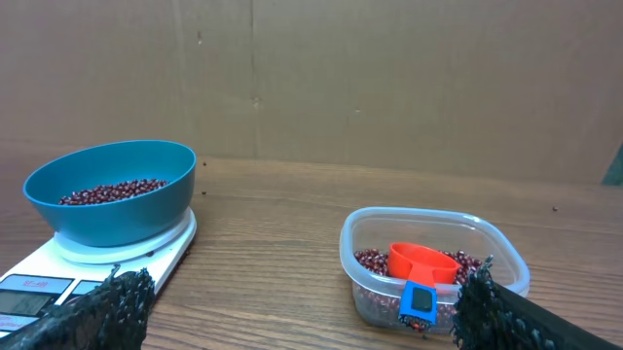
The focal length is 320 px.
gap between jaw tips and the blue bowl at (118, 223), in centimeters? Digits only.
27.3
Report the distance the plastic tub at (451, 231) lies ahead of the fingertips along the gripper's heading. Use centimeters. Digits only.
21.1
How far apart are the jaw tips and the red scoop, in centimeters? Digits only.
19.4
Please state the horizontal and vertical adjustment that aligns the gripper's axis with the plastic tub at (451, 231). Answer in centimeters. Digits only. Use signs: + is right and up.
15.1, -12.6
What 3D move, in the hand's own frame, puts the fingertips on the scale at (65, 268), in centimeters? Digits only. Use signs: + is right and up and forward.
-24.7, -14.8, 17.3
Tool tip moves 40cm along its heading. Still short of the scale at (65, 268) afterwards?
nope
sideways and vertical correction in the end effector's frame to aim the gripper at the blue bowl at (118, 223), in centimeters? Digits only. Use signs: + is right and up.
-18.3, -9.6
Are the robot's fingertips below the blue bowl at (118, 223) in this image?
yep
